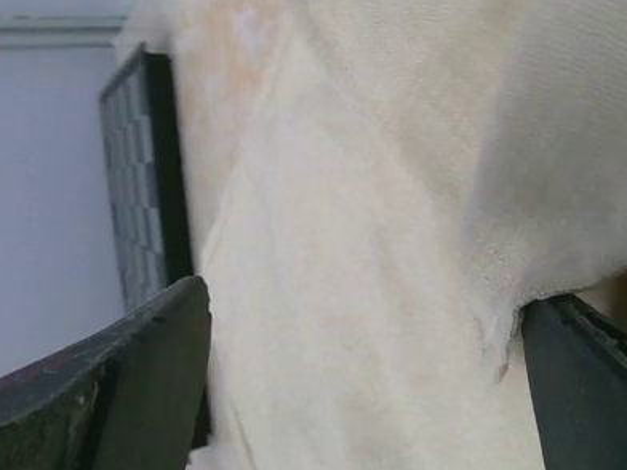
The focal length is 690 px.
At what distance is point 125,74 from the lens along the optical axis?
1.955ft

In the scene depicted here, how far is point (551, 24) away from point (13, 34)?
77.2 centimetres

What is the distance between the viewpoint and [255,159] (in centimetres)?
36.1

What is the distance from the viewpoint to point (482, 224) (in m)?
0.165

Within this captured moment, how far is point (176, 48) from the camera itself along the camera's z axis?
0.503m

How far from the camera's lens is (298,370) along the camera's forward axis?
0.342 metres

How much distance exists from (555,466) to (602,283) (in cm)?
4.2

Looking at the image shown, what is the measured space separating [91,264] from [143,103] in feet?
1.136

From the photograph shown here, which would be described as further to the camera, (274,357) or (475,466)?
(274,357)

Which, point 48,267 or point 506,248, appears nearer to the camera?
point 506,248

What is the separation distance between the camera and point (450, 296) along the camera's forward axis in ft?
0.664

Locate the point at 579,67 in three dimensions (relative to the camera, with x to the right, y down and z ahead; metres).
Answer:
(0.052, -0.032, 0.128)

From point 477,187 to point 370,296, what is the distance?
0.312 feet

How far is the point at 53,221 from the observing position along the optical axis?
2.677ft

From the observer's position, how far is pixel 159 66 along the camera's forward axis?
520mm

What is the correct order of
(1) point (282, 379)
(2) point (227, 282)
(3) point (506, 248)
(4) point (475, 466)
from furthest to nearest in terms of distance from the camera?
(2) point (227, 282), (1) point (282, 379), (4) point (475, 466), (3) point (506, 248)

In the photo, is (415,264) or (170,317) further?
(415,264)

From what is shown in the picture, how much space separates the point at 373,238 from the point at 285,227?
94 millimetres

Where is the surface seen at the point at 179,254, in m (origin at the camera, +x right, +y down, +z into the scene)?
(-0.098, 0.014, 0.533)

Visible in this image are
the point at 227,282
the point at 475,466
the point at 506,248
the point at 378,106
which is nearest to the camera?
the point at 506,248

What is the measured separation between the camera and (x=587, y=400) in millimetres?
101

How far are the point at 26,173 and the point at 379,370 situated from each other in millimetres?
661

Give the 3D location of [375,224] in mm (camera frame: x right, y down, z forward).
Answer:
(22, -4, 242)
